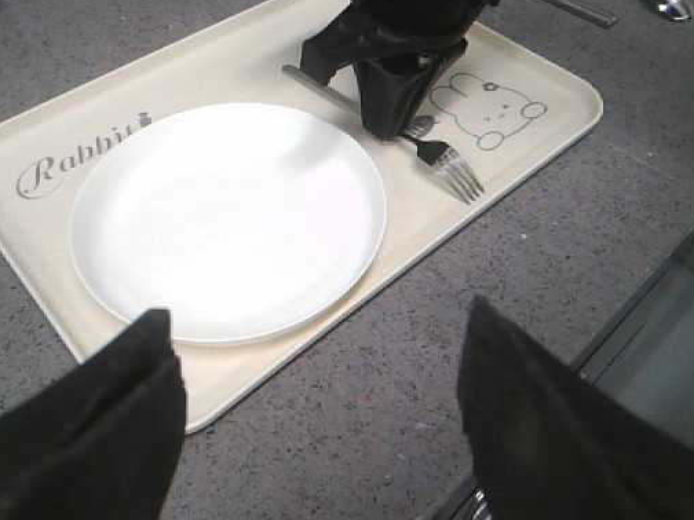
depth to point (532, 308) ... 37.5 centimetres.
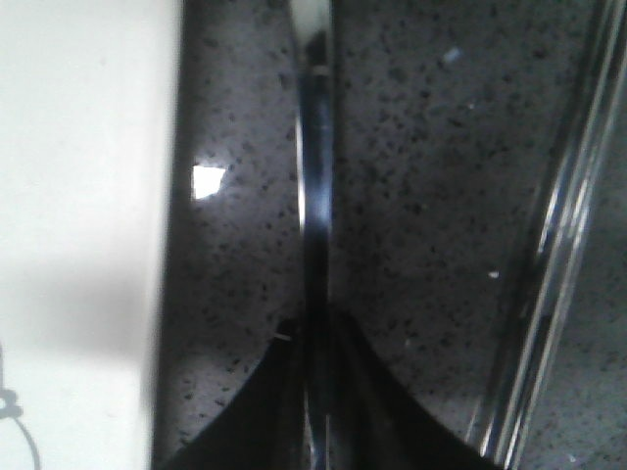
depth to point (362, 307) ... 12.5 centimetres.
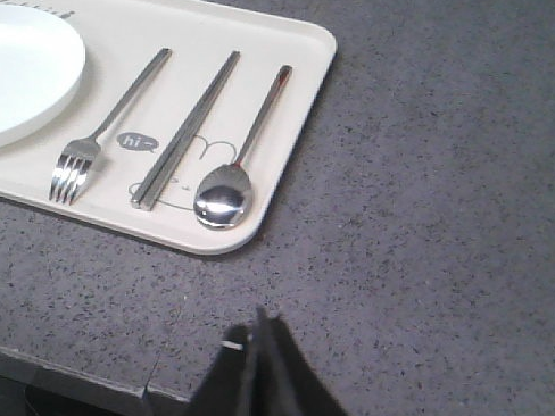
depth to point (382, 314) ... 32.8 centimetres.
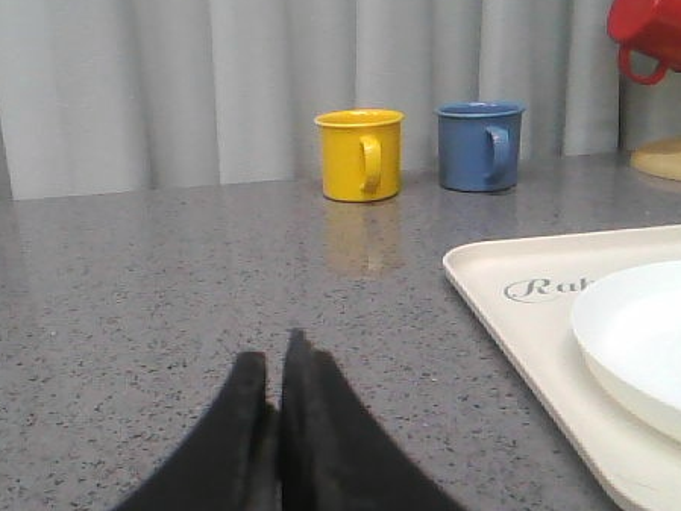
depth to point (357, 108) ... 72.2 centimetres.
